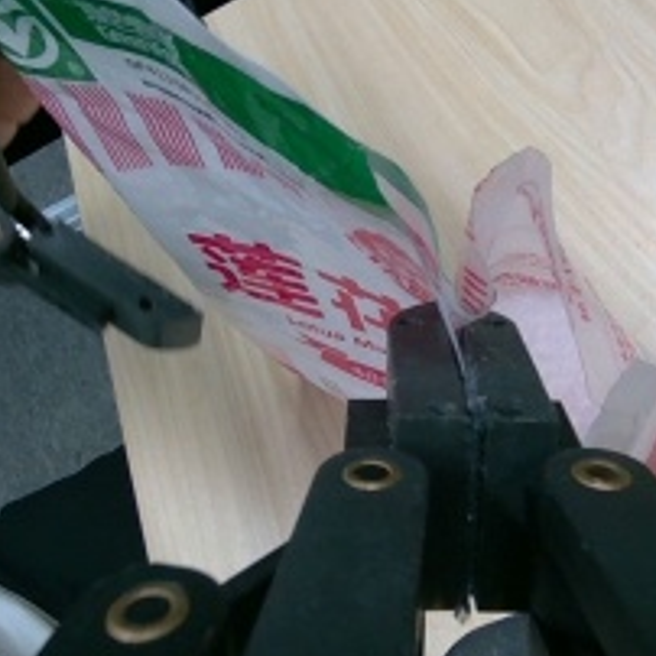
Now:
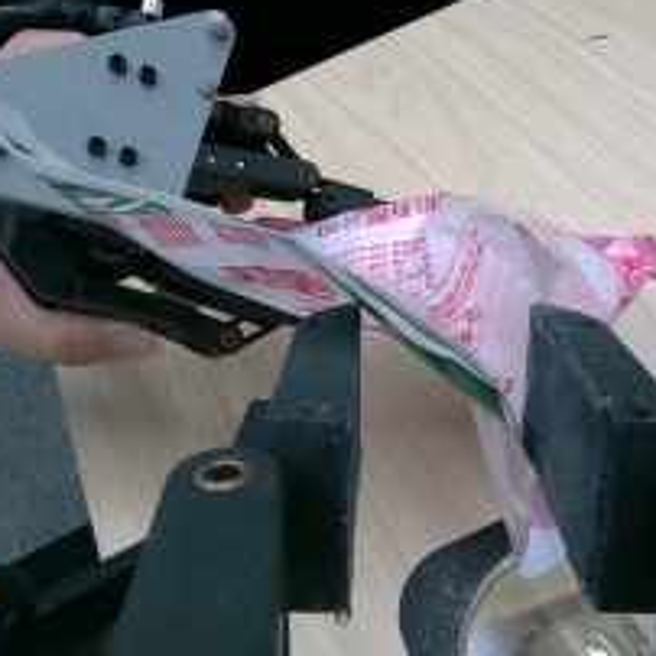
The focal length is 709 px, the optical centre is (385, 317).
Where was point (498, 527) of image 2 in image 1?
hidden
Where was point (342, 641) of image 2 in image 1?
hidden
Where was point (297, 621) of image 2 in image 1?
hidden
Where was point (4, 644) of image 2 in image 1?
on the gripper
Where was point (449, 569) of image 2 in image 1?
out of view
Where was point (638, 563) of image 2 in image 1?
on the gripper
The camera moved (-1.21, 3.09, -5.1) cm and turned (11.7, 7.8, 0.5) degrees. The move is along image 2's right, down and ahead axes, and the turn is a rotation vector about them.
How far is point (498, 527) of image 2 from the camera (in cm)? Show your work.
Match in image 1: hidden, so can't triangulate
Depth by eye ~ 17.7 cm
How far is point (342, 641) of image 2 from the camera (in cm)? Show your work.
Match in image 1: hidden, so can't triangulate
Depth by eye ~ 24.6 cm
